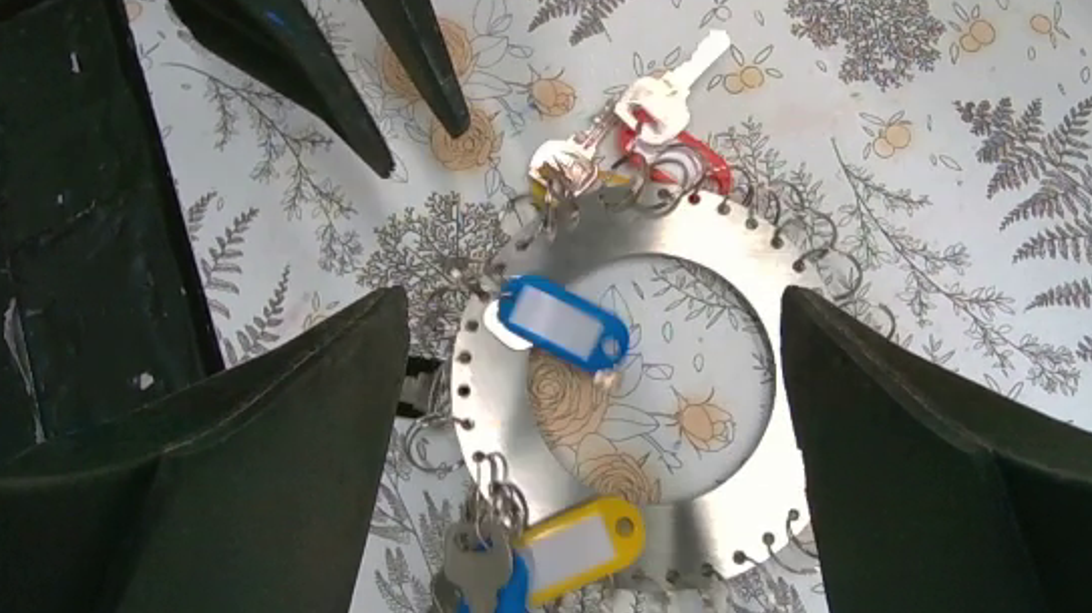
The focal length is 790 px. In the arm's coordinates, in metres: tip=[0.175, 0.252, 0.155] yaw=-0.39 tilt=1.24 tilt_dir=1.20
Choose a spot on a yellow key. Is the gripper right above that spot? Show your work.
Yellow key: at (590, 541)
Spot straight below the gripper: (619, 399)
Offset right in the image: about -0.010 m
Offset up in the image: about -0.047 m
Image right, in the arm's axes = (cos(yaw), sin(yaw)) = (cos(-0.39), sin(-0.39)) = (0.925, -0.380)
Image up, in the arm's axes = (-sin(yaw), cos(yaw)) = (0.380, 0.925)
Move = offset right * image right + offset up * image up = -0.010 * (0.925, -0.380) + (-0.047) * (0.380, 0.925) = (-0.027, -0.040) m
Goal = tip + move = (0.175, 0.252) + (-0.027, -0.040) = (0.148, 0.212) m
Distance to move = sqrt((-0.027)^2 + (-0.040)^2) = 0.048 m
Lined up (within 0.02 m)? 0.048 >= 0.02, so no
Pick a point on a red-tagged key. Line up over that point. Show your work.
Red-tagged key: at (714, 165)
Spot straight below the gripper: (619, 399)
Offset right in the image: about 0.037 m
Offset up in the image: about 0.088 m
Image right, in the arm's axes = (cos(yaw), sin(yaw)) = (cos(-0.39), sin(-0.39)) = (0.925, -0.380)
Image up, in the arm's axes = (-sin(yaw), cos(yaw)) = (0.380, 0.925)
Move = offset right * image right + offset up * image up = 0.037 * (0.925, -0.380) + 0.088 * (0.380, 0.925) = (0.068, 0.067) m
Goal = tip + move = (0.175, 0.252) + (0.068, 0.067) = (0.243, 0.319) m
Distance to move = sqrt(0.068^2 + 0.067^2) = 0.095 m
Lined up before moving (within 0.02 m)? 0.095 >= 0.02, so no
